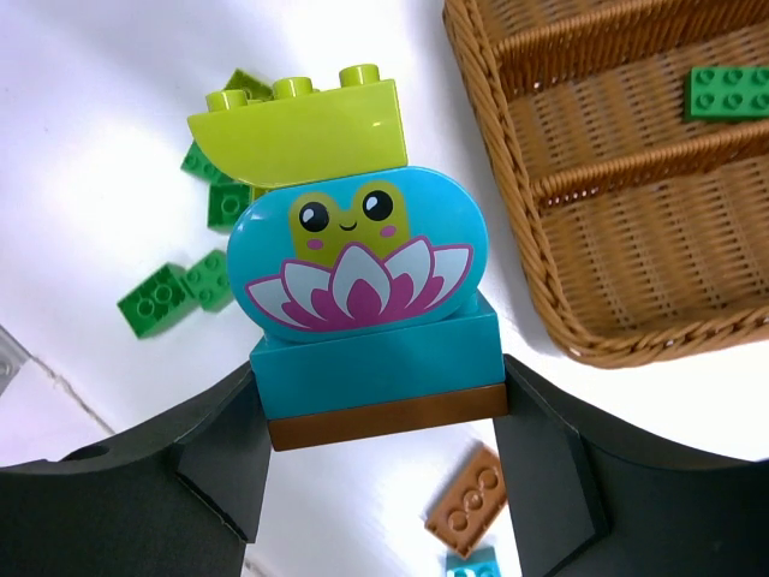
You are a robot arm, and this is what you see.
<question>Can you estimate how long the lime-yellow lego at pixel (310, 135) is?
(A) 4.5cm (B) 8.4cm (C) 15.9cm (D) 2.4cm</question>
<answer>(A) 4.5cm</answer>
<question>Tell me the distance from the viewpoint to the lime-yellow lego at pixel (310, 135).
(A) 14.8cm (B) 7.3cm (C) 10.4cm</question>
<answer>(C) 10.4cm</answer>
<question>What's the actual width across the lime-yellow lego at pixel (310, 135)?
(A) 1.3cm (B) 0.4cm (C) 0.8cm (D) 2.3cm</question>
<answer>(D) 2.3cm</answer>
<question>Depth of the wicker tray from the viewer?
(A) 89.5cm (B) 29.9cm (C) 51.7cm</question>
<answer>(B) 29.9cm</answer>
